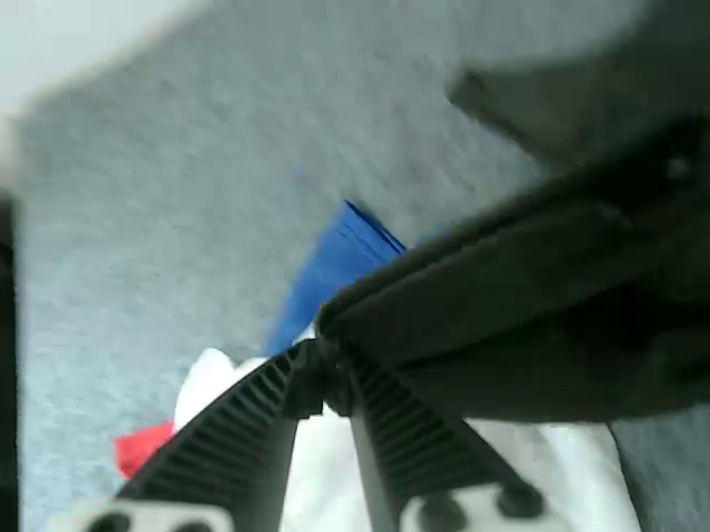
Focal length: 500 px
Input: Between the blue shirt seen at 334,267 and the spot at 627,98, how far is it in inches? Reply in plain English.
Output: Best guess: 7.2 inches.
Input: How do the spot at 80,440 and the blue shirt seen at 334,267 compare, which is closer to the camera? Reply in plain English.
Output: the blue shirt seen at 334,267
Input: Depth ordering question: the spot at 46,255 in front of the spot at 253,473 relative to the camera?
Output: no
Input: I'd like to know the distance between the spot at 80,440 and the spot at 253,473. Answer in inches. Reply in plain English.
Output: Best guess: 15.0 inches.
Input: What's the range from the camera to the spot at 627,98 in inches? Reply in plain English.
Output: Somewhere near 10.2 inches.
